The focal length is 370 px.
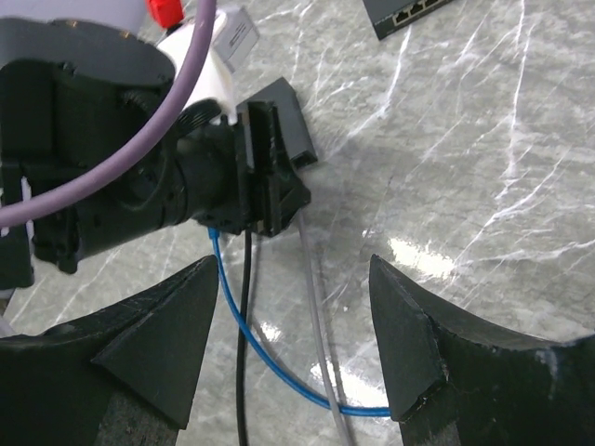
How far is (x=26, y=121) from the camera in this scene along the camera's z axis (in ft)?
0.478

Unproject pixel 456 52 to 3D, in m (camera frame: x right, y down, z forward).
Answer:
(0.140, -0.156, 0.335)

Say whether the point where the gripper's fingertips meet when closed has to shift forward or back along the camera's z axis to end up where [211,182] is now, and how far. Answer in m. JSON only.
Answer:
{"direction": "forward", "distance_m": 0.100}

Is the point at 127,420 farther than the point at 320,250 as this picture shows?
No

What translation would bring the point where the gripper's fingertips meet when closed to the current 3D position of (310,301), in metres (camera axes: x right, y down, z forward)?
(0.010, 0.055, 0.187)

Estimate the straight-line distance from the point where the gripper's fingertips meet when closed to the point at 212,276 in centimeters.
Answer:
3.1

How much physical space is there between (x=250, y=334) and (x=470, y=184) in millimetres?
240

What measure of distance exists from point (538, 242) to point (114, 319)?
284 millimetres

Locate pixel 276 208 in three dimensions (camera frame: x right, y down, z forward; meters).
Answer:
(-0.021, -0.009, 0.274)

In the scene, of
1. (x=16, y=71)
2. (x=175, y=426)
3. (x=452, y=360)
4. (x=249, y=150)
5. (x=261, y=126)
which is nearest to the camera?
(x=452, y=360)

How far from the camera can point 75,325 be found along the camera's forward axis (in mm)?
78

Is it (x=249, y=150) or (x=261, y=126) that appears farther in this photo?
(x=249, y=150)

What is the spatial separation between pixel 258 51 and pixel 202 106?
25.3cm

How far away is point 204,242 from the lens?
414mm

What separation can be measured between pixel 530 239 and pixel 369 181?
139mm

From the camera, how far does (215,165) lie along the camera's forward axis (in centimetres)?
25.1

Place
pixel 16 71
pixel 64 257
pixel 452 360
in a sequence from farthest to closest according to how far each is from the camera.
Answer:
pixel 64 257, pixel 16 71, pixel 452 360

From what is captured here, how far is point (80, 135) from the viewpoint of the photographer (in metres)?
0.156

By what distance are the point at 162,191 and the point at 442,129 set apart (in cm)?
24.0

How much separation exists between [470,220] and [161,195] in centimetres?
23.2

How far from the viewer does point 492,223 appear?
28.5 centimetres

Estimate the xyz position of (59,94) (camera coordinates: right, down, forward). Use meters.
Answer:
(-0.098, -0.051, 0.145)

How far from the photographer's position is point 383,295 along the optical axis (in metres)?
0.120

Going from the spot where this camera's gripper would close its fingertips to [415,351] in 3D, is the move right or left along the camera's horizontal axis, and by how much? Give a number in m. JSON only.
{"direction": "right", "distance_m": 0.031}

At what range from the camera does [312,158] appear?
1.203 feet

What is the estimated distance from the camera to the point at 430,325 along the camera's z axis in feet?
0.262

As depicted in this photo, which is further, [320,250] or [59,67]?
[320,250]
